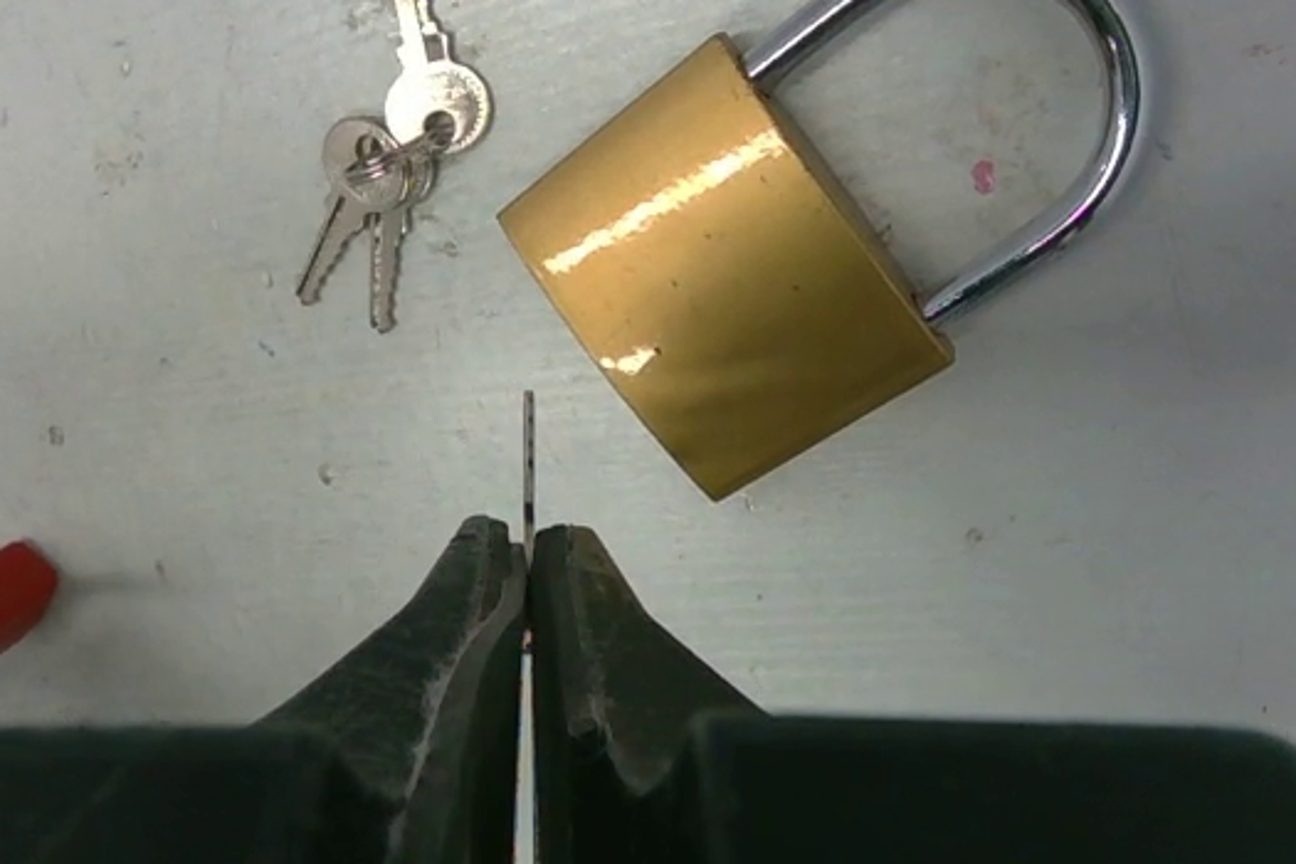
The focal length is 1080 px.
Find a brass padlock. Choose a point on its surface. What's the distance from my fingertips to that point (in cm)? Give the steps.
Where the fingertips would meet: pixel (525, 537), depth ≈ 14.9 cm
Brass padlock: pixel (697, 245), depth ≈ 17.8 cm
Forward = object depth - fingertip depth = 17.8 - 14.9 = 2.9 cm
Right of the fingertips ≈ 2.8 cm
Down from the fingertips ≈ -4.5 cm
Distance = √(forward² + right² + down²) = √(2.9² + 2.8² + (-4.5)²) = 6.0 cm
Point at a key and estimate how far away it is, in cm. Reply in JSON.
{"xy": [435, 104], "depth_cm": 20.1}
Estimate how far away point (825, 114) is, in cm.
18.1
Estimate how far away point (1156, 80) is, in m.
0.163
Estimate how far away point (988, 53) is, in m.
0.169
